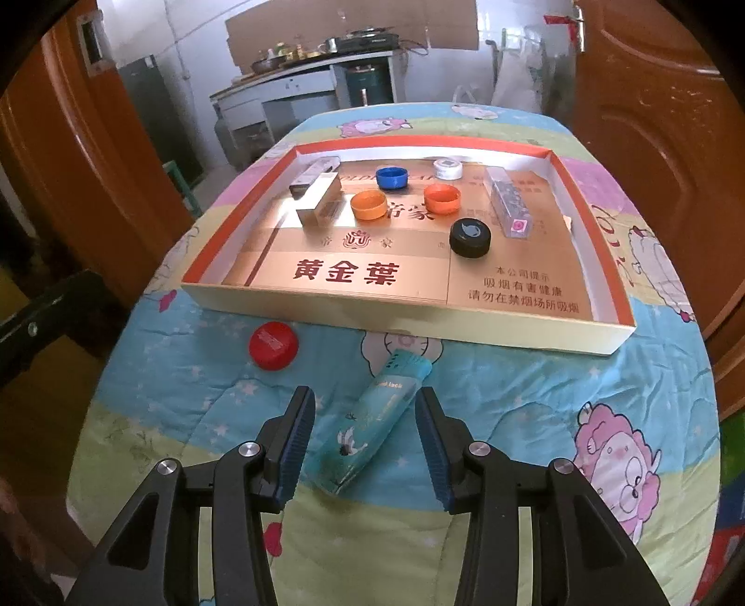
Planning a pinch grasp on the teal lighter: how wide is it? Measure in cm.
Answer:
2.3 cm.
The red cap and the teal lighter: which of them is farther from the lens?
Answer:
The red cap.
